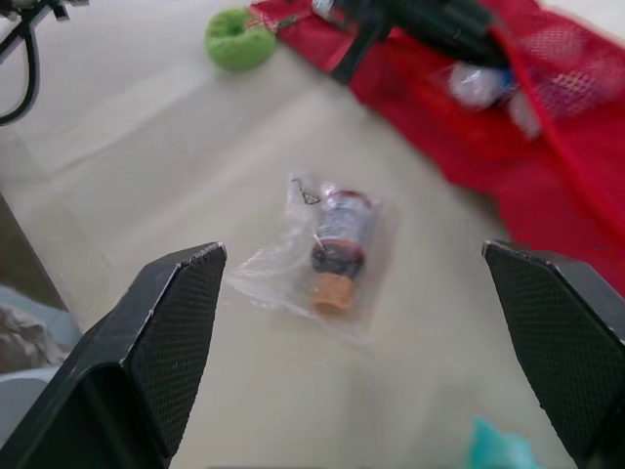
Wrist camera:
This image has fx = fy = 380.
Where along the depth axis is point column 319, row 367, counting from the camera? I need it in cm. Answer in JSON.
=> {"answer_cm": 18.2}
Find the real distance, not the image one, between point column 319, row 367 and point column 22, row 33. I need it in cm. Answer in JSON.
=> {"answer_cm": 29.4}
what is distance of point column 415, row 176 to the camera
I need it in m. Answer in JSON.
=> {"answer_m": 0.240}
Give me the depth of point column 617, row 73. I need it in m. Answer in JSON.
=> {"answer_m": 0.209}
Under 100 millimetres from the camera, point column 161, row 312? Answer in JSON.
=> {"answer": true}
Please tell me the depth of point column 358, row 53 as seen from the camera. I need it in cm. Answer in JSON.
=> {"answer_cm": 23.9}
